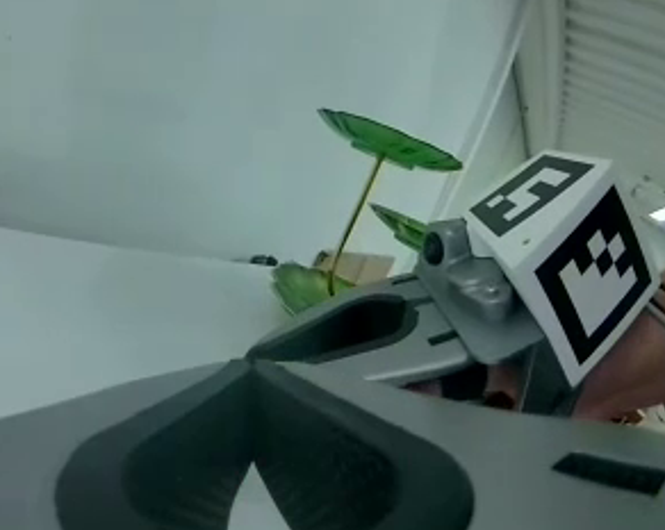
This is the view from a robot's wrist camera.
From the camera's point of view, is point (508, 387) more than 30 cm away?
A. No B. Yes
A. No
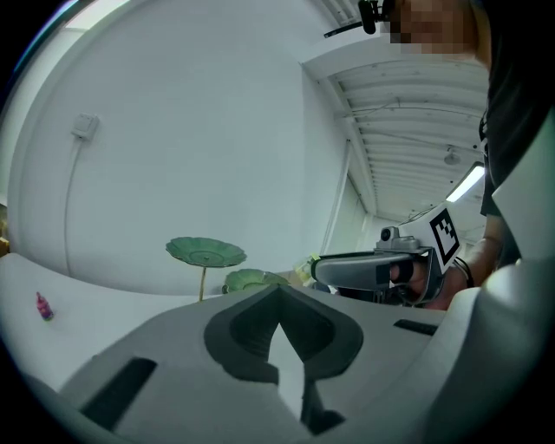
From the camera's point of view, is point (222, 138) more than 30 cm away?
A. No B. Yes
B. Yes
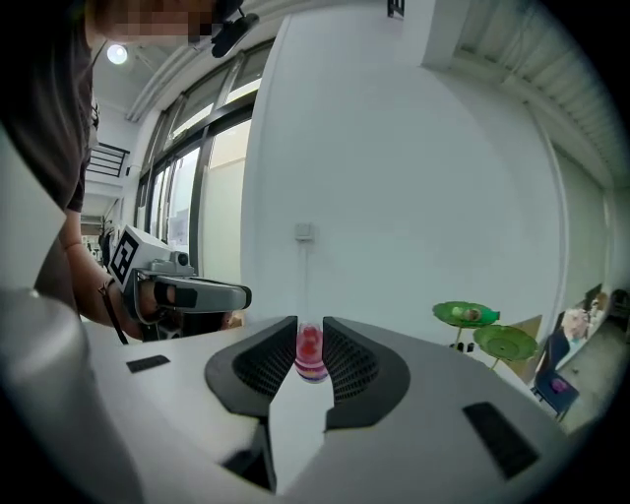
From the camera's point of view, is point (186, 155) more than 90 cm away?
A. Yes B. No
A. Yes
